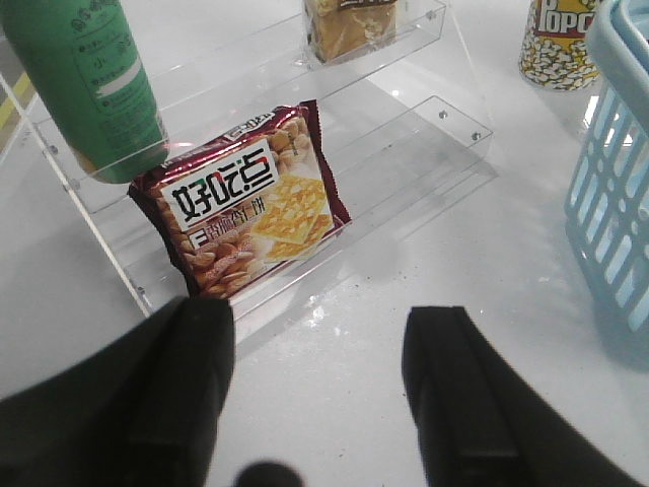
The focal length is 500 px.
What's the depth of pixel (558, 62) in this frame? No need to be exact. 0.53 metres
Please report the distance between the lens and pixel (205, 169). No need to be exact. 0.33 metres
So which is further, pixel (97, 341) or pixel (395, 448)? pixel (97, 341)
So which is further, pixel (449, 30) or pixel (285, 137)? pixel (449, 30)
